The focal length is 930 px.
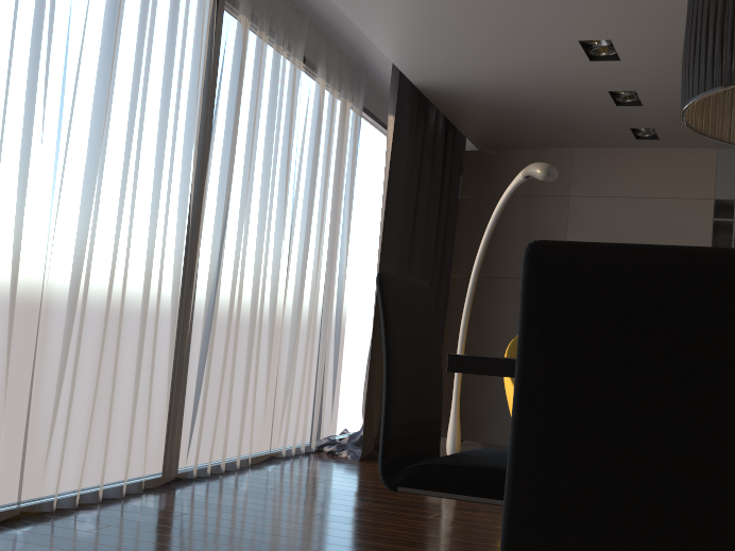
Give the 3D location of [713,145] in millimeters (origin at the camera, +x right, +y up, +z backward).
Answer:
(2686, 1011, -7043)

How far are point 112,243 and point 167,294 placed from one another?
0.53 m

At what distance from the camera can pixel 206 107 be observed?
469cm

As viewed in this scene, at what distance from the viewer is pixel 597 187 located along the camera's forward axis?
24.5ft

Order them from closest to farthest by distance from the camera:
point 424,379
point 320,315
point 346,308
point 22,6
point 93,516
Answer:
1. point 424,379
2. point 22,6
3. point 93,516
4. point 320,315
5. point 346,308

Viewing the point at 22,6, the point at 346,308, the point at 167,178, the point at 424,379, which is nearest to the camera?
the point at 424,379

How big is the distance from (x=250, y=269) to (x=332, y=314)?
1356mm

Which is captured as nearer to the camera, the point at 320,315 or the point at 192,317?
the point at 192,317

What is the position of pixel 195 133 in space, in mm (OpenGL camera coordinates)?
(-812, 681, -4594)

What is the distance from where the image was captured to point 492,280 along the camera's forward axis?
787cm

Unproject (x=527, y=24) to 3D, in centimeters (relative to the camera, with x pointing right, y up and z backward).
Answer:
(84, 132, -488)

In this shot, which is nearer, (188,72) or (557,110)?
(188,72)

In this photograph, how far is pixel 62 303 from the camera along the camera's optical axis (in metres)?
3.75

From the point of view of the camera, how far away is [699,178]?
7.14 m

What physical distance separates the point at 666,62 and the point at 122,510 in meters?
3.70

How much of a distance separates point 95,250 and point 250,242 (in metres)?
1.38

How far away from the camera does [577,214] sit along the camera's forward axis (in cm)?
752

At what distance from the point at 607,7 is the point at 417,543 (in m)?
2.70

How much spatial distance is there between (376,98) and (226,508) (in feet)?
12.8

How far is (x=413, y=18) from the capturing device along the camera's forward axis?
16.4ft

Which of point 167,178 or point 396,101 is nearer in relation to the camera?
point 167,178

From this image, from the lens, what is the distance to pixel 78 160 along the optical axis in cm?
381

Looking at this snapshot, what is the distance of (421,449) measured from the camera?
260cm
